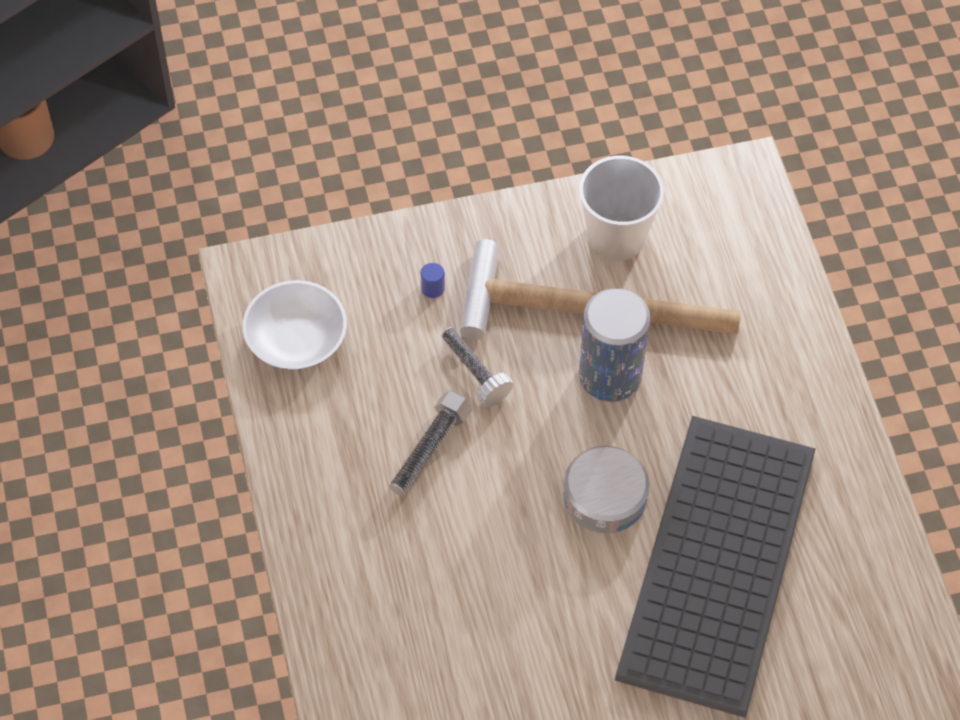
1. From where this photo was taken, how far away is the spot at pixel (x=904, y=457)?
3.27 m
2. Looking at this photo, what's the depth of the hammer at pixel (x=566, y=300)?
2.30 m
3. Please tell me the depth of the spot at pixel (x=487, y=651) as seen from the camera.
2.12 m
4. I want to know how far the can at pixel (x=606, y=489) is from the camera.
2.18 m
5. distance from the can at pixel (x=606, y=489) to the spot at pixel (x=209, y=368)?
1.29 m
